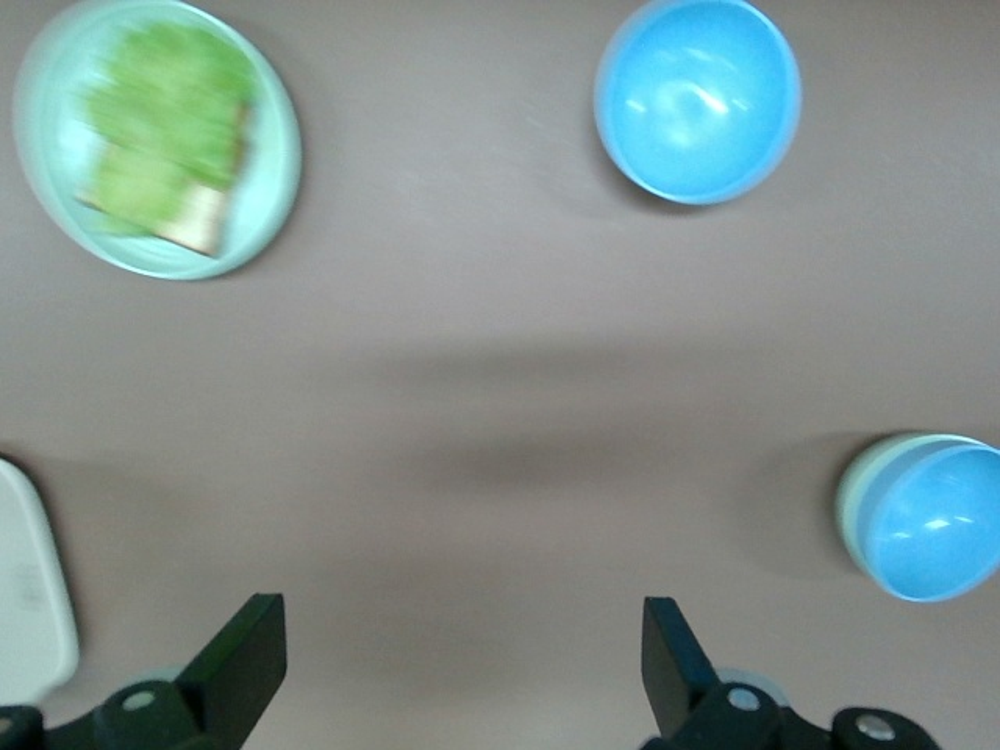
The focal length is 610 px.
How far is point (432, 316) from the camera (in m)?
0.49
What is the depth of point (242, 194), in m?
0.47
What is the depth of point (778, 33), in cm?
40.5
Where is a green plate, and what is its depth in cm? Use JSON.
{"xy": [57, 141], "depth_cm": 46.1}
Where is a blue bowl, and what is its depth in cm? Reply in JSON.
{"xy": [699, 86], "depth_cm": 44.9}
